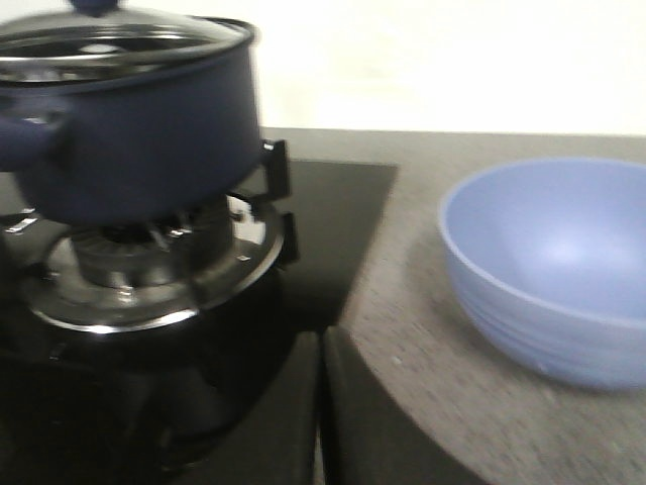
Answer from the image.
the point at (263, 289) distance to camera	13 in
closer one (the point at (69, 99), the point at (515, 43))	the point at (69, 99)
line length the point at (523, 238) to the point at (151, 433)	10 in
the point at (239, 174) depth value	12 in
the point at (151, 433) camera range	9 in
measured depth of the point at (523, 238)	13 in
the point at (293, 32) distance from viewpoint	21 in
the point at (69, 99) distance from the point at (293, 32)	14 in
